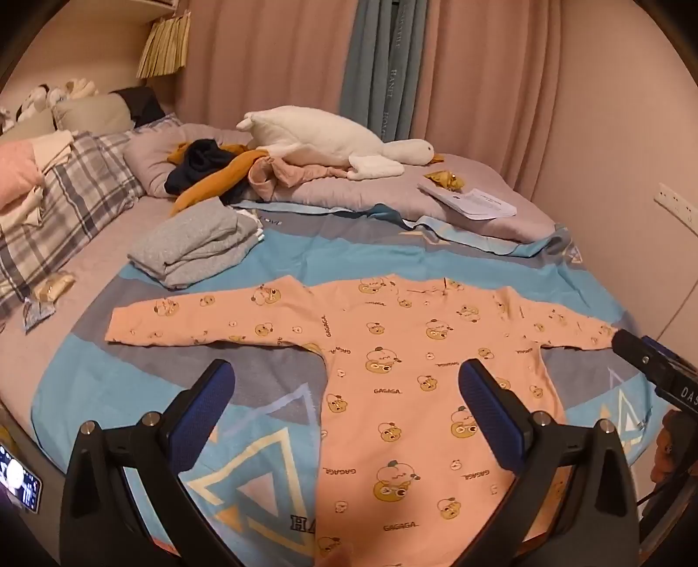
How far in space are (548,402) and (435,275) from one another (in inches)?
12.74

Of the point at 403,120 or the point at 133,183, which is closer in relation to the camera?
the point at 133,183

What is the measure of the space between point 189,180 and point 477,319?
0.798 meters

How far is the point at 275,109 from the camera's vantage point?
0.689 m

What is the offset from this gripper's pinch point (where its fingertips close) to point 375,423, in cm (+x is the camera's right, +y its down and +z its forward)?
(2.9, 11.6, 13.4)

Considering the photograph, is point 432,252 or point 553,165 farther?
point 553,165

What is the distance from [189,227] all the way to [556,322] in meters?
0.743

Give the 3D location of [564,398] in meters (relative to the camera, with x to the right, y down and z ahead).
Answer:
(0.333, 0.175, 0.286)

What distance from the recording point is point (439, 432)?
0.845 ft

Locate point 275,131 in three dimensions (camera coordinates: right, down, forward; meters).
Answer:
(-0.224, -0.467, 0.695)

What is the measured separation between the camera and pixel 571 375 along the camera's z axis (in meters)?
0.323

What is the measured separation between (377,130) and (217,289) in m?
1.244

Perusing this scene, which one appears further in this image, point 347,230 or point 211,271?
point 347,230

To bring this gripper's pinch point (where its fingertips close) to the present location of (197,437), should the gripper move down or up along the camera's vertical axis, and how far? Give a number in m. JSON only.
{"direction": "down", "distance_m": 0.018}

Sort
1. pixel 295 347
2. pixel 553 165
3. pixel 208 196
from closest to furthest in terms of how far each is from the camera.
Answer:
pixel 295 347 → pixel 208 196 → pixel 553 165

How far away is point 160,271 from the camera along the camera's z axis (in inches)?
14.81

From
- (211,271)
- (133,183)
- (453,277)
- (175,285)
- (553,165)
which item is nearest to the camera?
(175,285)

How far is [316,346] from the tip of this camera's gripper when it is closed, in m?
0.219

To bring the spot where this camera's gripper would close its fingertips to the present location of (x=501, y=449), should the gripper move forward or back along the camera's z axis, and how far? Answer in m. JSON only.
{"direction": "back", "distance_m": 0.064}

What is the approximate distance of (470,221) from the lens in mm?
687

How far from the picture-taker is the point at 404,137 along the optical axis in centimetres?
127.3

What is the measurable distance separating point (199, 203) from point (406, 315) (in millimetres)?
510

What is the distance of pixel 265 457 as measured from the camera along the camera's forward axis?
0.214 m

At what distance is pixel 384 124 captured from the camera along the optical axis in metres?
1.235

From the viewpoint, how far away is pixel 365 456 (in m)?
0.230

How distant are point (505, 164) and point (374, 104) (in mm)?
873

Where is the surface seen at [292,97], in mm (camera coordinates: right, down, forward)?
(-308, -1015, 1166)
